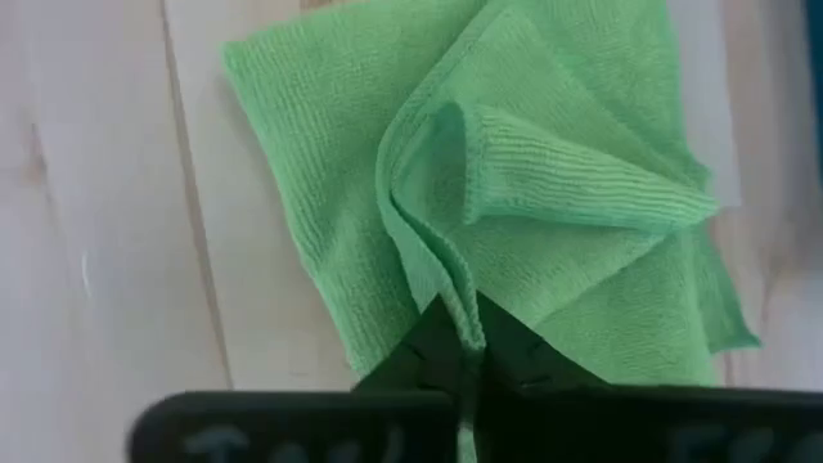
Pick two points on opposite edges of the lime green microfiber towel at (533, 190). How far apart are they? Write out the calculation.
Physical size: about 13.5 cm
Edge pixels: (301, 254), (687, 149)
Size in pixels = sqrt((687 - 301)^2 + (254 - 149)^2) = 400 px
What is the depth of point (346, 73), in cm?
12.5
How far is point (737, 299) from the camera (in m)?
0.17
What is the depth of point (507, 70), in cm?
13.3
